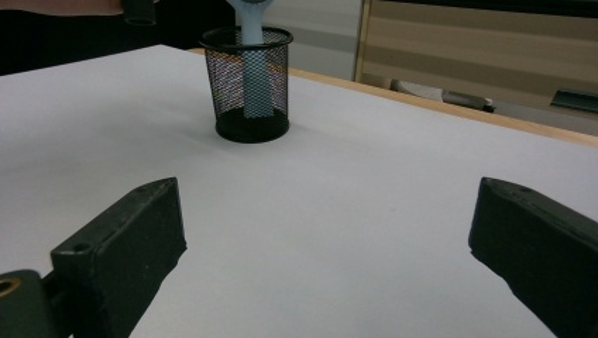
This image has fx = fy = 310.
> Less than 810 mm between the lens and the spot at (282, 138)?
Yes.
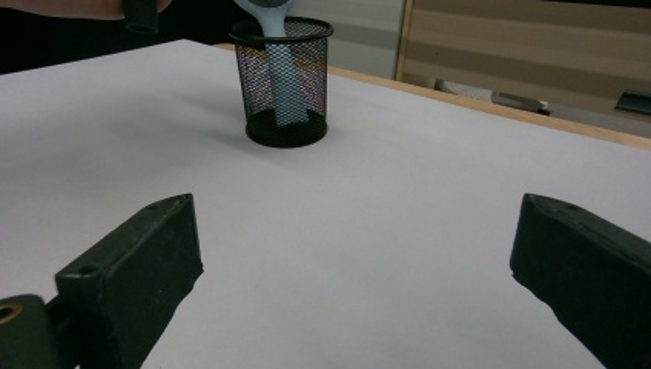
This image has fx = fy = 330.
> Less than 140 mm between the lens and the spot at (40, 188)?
No.
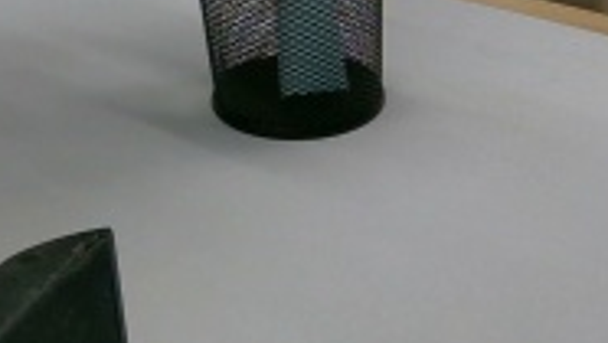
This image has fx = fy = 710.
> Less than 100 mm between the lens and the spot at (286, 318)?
No.
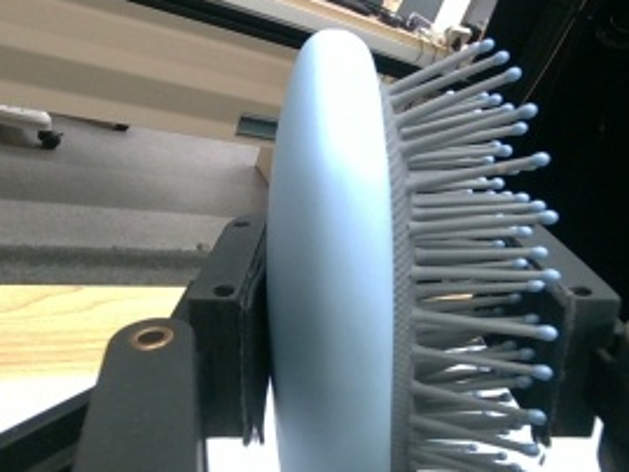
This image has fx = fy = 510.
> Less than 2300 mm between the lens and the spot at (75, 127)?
Yes.
